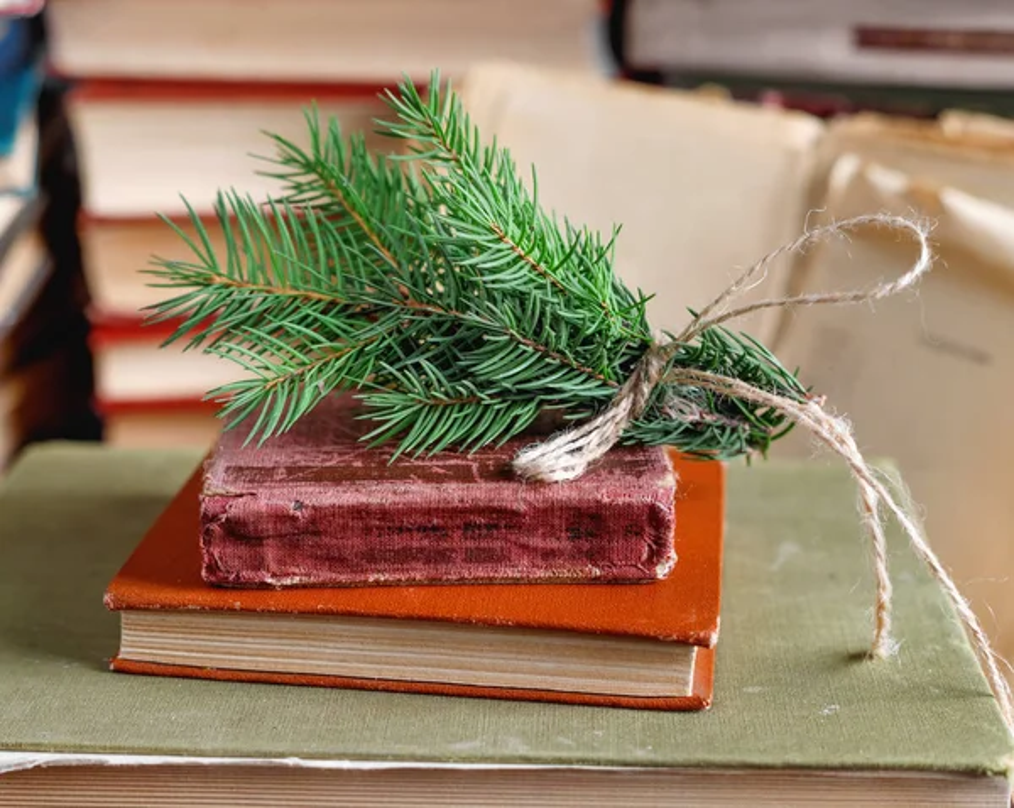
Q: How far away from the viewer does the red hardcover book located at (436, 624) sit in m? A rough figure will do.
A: about 0.43 meters
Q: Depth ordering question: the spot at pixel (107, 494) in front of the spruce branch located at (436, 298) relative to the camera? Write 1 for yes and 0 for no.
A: 0
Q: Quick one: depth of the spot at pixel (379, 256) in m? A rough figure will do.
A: about 0.48 meters
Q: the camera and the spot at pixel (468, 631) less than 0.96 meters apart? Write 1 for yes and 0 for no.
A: 1
